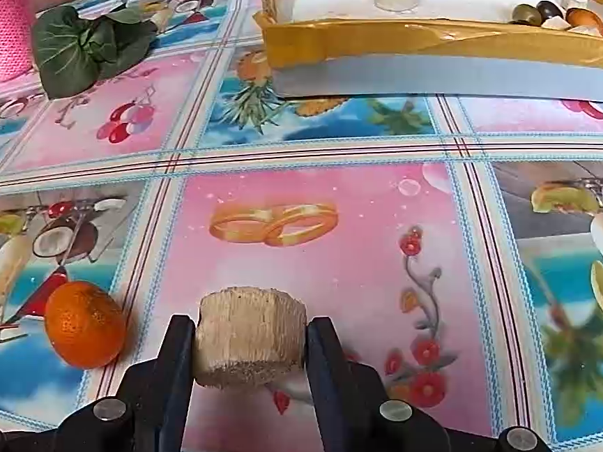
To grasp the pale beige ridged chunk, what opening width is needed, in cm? 2.9
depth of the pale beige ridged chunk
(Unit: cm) 10.8
